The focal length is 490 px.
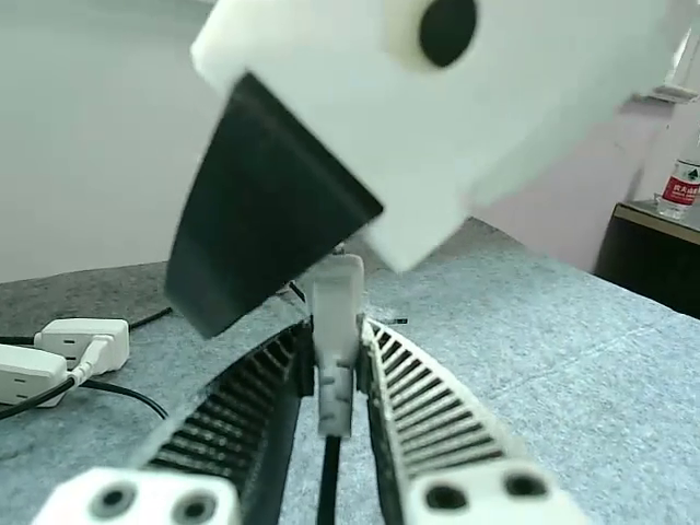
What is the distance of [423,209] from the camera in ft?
0.252

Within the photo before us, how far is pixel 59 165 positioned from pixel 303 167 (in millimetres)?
400

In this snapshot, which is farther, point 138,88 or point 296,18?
point 138,88

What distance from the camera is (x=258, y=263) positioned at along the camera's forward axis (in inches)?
3.44

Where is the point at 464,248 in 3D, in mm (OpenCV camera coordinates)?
(172, -21, 750)

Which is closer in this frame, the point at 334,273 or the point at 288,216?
the point at 288,216

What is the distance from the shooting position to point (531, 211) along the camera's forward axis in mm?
934

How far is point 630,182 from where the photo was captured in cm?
111.9

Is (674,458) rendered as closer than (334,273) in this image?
No

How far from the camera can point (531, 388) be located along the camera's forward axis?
419 millimetres

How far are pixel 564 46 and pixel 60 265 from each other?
0.458 m

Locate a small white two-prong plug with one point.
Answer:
[337,299]

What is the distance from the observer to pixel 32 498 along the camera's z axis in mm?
244

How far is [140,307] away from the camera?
435 millimetres

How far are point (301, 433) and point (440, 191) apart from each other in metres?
0.276

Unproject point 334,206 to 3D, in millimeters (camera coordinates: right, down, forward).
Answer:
(-3, -9, 76)

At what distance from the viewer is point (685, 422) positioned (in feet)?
1.329

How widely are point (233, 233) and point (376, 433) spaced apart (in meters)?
0.046
